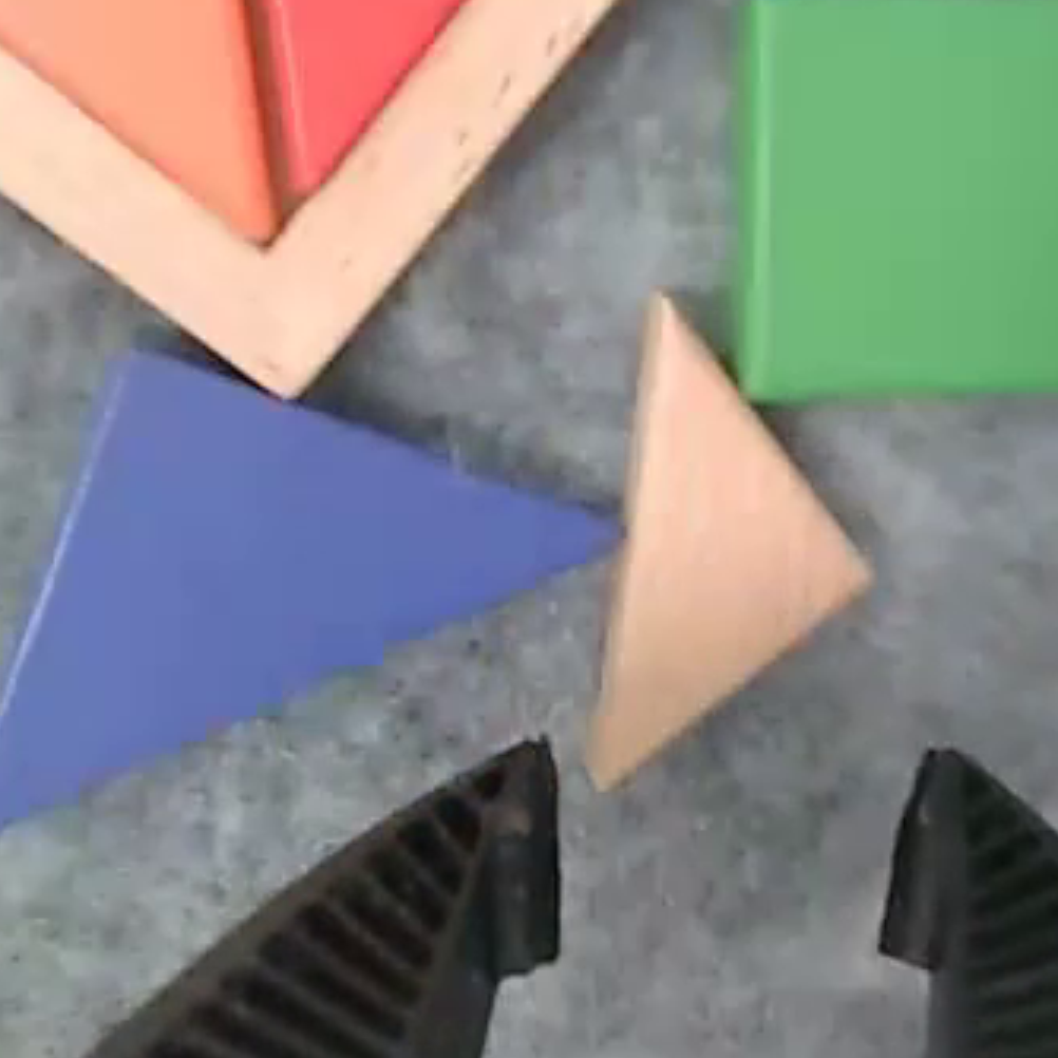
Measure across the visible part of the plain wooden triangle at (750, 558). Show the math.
True size ≈ 2.4 cm
Endpoints: (629, 542), (868, 575)
Size in pixels = √((868 − 629)² + (575 − 542)²) = 241 px
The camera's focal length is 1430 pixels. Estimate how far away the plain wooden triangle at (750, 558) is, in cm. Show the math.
Depth = focal length × true size ÷ size in pixels = 1430 × 2.4 ÷ 241 = 14.2 cm
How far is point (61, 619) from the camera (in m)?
0.130
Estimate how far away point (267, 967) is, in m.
0.096
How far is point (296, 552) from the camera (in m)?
0.133
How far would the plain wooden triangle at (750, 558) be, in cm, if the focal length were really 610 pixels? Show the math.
Depth = focal length × true size ÷ size in pixels = 610 × 2.4 ÷ 241 = 6.1 cm
